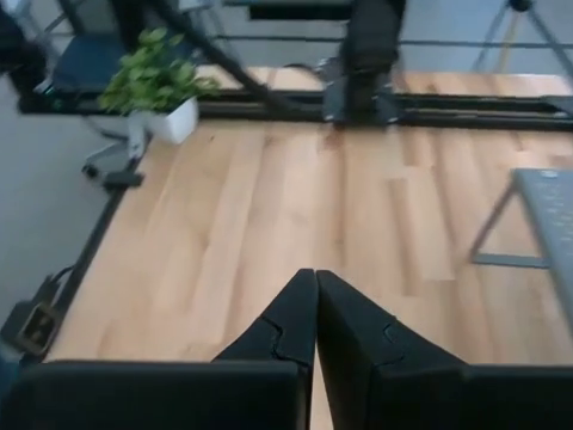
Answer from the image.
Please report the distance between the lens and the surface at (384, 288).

Its depth is about 47.6 cm.

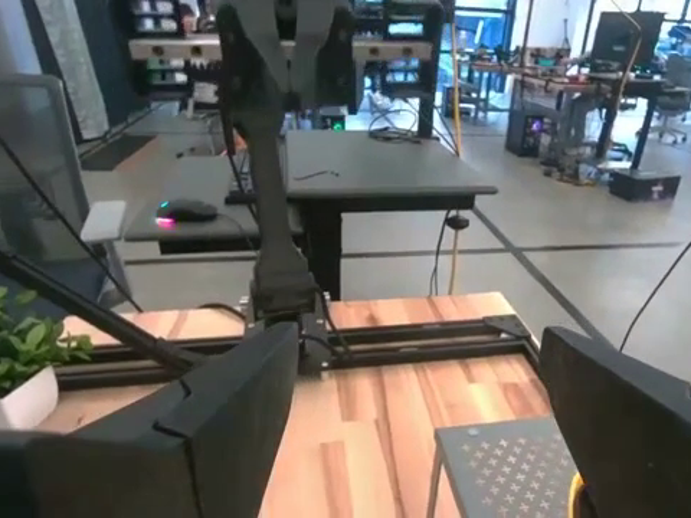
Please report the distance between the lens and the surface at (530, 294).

Its depth is about 254.6 cm.

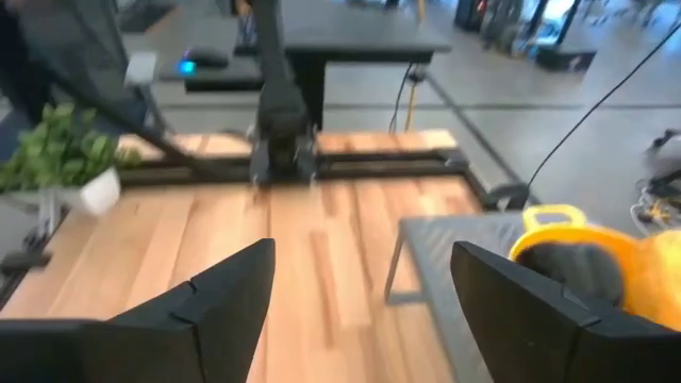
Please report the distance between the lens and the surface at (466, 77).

Its depth is about 357.8 cm.

